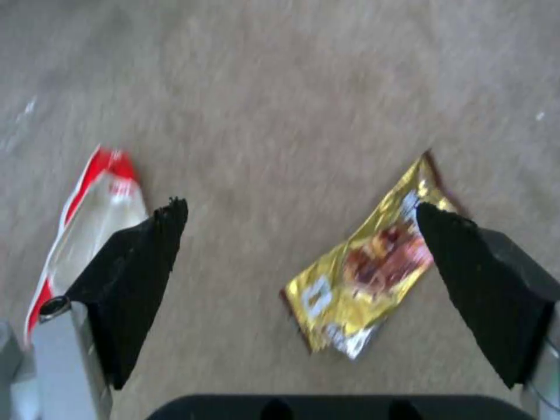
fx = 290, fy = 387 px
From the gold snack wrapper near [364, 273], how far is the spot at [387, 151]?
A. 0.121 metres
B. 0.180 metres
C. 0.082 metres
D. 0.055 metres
A.
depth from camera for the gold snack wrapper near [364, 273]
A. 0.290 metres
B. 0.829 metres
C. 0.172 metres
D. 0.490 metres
A.
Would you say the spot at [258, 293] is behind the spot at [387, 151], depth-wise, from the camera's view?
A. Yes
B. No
B.
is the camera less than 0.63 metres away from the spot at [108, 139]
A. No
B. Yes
B.
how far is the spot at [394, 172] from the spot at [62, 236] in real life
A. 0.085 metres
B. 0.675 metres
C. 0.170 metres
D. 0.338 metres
D.
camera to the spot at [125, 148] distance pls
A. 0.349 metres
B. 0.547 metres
A.
